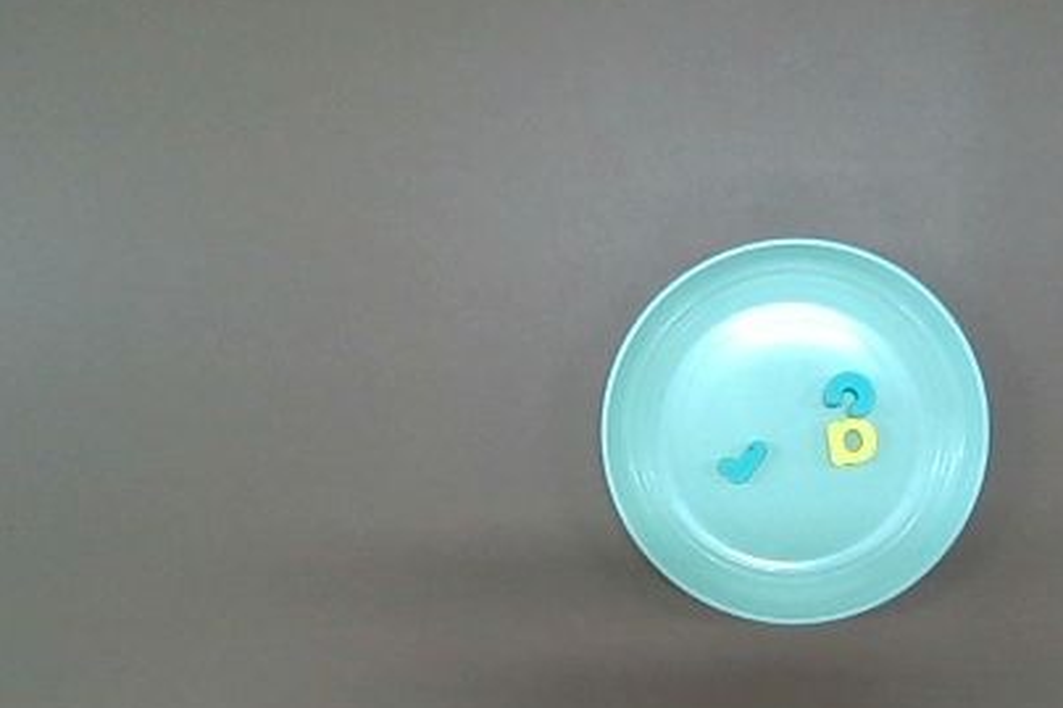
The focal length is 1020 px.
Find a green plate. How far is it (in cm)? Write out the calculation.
Location: (793, 435)
Edge pixels: (601, 431), (988, 431)
Apparent size = 988 − 601 = 387 px
Real size ≈ 19.7 cm
Distance from the camera = focal length × real size / apparent size = 1020 × 19.7 / 387 = 51.9 cm
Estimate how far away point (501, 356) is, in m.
0.550
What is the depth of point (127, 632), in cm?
57.8
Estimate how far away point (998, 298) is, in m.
0.533
